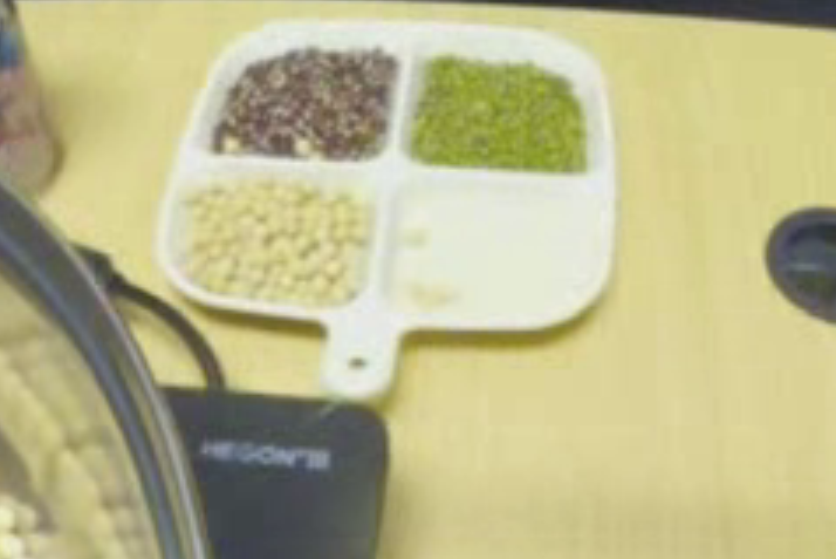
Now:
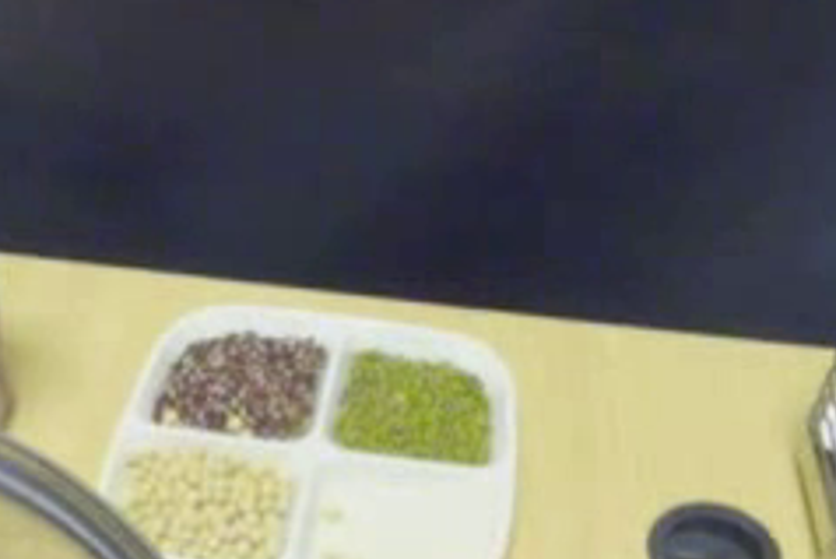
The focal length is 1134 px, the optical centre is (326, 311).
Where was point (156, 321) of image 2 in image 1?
[208, 47]
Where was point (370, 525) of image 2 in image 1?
[458, 249]
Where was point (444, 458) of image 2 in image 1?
[535, 169]
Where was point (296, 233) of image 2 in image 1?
out of view
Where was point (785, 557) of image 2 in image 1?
out of view
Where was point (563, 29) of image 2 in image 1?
out of view
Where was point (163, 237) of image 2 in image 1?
out of view
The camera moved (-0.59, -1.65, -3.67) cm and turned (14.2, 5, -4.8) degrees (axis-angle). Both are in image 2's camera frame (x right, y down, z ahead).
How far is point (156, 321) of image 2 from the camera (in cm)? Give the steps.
Same point in image 1: (208, 47)
Lens distortion: too large to triangulate
Depth by eye ≈ 52.5 cm
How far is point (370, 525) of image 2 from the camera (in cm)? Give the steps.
Same point in image 1: (458, 249)
Lens distortion: too large to triangulate
Depth by eye ≈ 40.5 cm
